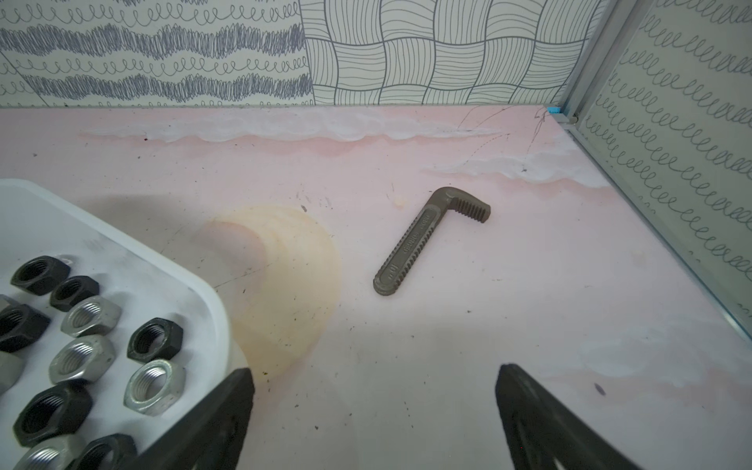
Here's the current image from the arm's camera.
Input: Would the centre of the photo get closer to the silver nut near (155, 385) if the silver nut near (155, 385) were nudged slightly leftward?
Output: no
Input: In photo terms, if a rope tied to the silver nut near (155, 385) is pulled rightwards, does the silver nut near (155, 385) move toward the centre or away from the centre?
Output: toward the centre
